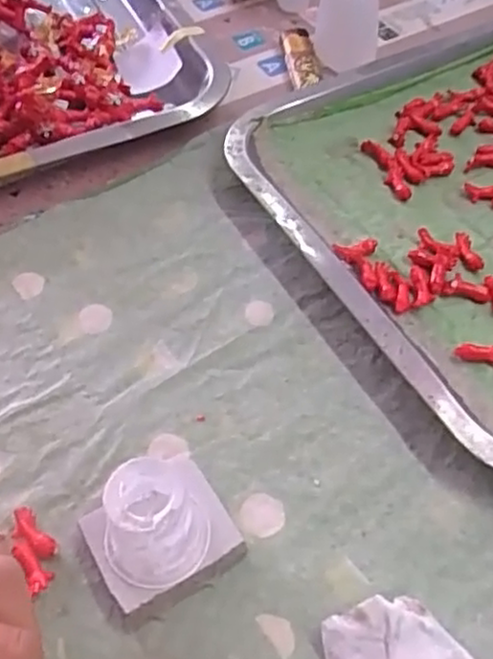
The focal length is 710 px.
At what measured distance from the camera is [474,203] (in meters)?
0.38

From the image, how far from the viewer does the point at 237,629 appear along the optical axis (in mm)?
256

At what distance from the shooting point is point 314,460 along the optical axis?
295 millimetres

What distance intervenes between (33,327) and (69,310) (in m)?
0.02

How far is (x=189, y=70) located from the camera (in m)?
0.44

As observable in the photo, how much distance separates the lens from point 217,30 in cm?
49.4

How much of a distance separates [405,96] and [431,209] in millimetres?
88

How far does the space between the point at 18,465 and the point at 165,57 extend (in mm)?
280

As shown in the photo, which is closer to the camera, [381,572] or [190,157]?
[381,572]

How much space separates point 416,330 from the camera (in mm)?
331

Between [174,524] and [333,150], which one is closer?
[174,524]

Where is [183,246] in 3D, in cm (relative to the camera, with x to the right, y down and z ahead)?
(-3.3, -4.3, 36.9)

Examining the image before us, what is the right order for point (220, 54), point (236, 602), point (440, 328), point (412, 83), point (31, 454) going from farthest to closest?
point (220, 54) → point (412, 83) → point (440, 328) → point (31, 454) → point (236, 602)

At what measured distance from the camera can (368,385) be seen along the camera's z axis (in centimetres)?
31.6

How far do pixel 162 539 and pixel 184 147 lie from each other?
0.24 meters

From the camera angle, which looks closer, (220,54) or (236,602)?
(236,602)

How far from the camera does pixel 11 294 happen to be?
0.35 meters

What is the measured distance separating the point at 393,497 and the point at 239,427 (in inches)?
2.71

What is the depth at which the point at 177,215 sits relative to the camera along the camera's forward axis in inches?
15.04

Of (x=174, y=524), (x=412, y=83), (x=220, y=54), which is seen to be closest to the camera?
(x=174, y=524)

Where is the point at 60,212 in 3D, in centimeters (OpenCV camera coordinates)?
(-10.2, -6.4, 38.5)

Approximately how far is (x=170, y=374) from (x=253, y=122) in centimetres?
15.9

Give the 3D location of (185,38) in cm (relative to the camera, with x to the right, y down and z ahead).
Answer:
(-4.0, -18.8, 45.0)
